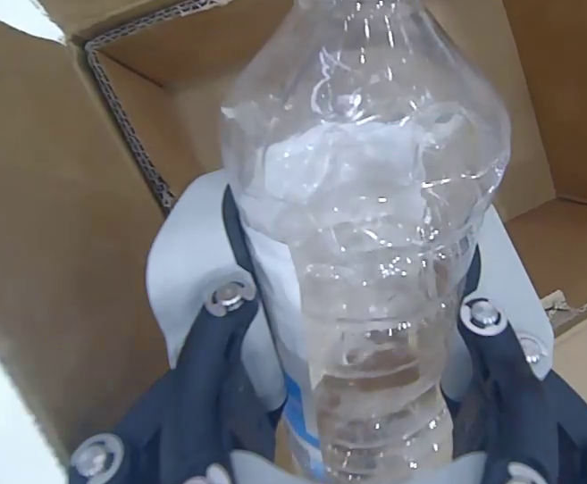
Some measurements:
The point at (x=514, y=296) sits 0.094 m from the camera.
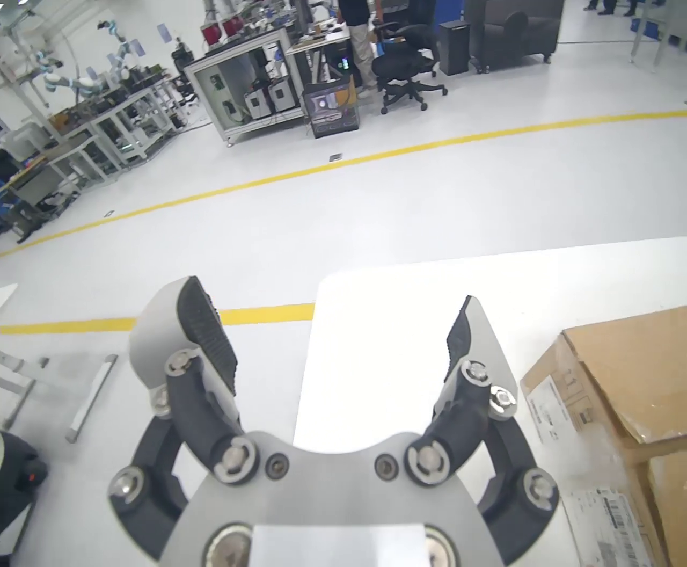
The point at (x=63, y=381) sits 1.417 m from the camera.
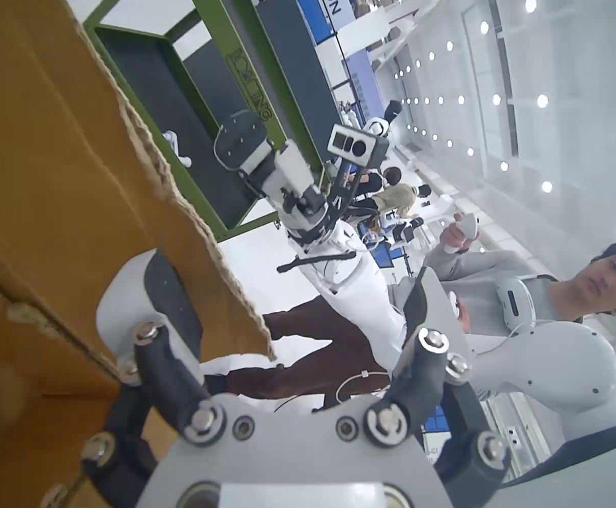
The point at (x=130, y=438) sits 0.062 m from the camera.
